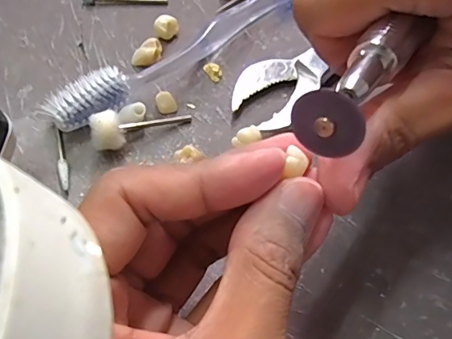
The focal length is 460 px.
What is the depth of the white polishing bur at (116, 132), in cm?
19.4
